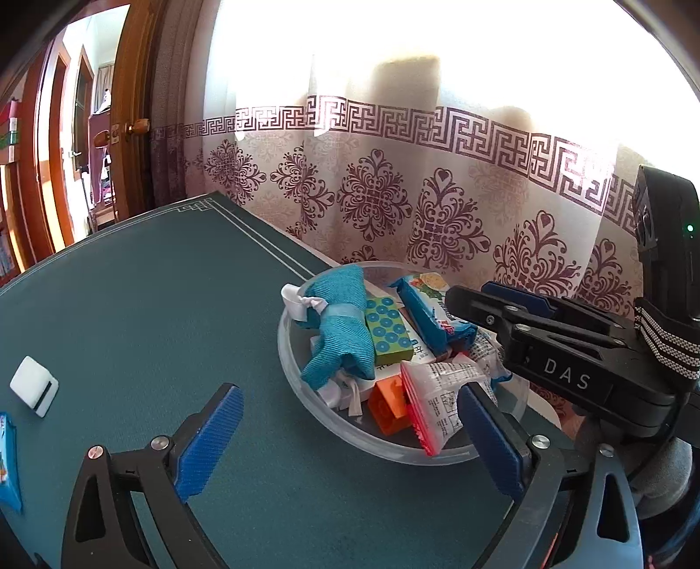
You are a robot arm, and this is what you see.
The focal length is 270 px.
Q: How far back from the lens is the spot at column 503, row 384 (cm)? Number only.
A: 22.6
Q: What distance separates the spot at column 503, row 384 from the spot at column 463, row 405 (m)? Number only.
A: 0.163
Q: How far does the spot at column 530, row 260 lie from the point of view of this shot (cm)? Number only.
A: 20.6
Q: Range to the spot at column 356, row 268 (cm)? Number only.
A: 22.3
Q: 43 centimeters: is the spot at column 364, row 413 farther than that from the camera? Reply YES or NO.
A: NO
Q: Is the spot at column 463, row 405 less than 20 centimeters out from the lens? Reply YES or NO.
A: YES
